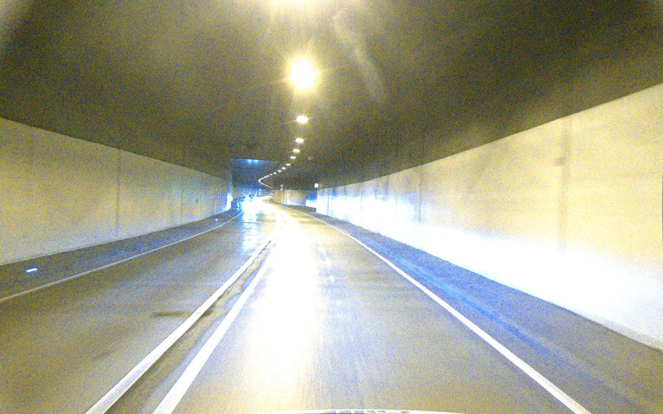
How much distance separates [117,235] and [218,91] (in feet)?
17.7

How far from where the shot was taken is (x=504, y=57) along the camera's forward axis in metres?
10.8

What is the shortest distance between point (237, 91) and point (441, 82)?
22.1 ft

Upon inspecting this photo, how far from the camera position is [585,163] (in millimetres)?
7494

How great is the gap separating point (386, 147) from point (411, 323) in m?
19.0

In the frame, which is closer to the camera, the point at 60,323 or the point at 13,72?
the point at 60,323

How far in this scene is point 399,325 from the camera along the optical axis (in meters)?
7.10

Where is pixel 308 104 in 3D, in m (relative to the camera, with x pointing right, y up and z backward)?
(-1.05, 3.50, -20.57)

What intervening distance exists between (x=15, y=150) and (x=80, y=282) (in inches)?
113

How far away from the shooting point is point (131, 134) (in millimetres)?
18438

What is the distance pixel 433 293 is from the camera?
30.8 feet

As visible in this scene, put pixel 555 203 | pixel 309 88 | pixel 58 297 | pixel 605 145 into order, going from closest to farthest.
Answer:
pixel 605 145
pixel 555 203
pixel 58 297
pixel 309 88

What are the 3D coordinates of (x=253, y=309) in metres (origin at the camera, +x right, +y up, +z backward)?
(-1.20, -1.46, -8.04)

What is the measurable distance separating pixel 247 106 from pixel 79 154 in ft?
25.9

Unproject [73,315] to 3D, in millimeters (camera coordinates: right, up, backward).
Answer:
(-3646, -1475, -7703)

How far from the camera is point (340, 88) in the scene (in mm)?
17434

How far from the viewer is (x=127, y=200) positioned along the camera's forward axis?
18.1 metres

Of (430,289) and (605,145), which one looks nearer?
(605,145)

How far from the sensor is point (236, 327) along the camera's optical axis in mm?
6942

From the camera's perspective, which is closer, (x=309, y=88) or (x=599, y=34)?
(x=599, y=34)

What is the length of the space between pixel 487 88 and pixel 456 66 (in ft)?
8.94

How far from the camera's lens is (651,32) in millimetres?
6073

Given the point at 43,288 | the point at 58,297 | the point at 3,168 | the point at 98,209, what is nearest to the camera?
the point at 58,297
